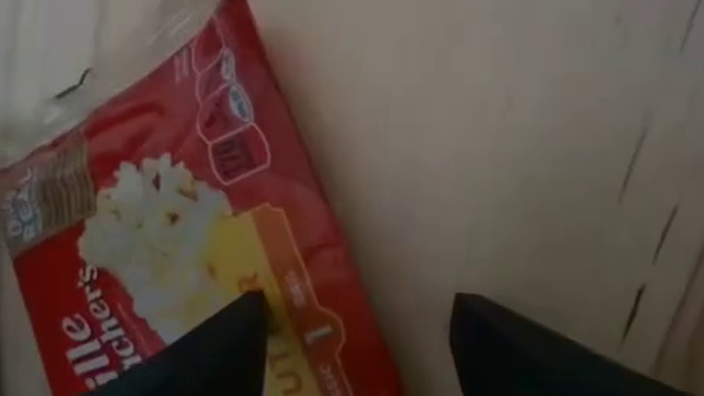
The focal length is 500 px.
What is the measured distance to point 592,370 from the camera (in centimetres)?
7.0

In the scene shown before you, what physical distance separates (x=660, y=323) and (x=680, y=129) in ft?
0.107

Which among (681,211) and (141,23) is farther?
(141,23)

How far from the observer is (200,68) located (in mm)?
112

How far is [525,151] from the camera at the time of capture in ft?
0.309

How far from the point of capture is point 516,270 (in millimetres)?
96

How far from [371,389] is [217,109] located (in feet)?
0.226

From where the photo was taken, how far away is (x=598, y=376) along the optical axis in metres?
0.068

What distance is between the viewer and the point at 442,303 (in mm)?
102

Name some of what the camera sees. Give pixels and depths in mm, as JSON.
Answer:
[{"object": "popcorn bags", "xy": [195, 257], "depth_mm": 114}]

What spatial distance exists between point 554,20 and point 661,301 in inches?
2.05

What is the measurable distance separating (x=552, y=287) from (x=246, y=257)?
63mm

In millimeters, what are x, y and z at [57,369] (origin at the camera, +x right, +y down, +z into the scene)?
(-82, 47, 129)

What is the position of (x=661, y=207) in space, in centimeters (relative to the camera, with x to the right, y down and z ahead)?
(5.2, 0.2, 8.6)

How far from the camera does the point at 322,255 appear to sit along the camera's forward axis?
0.103m

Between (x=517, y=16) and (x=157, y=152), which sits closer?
(x=517, y=16)

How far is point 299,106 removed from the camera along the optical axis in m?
0.111
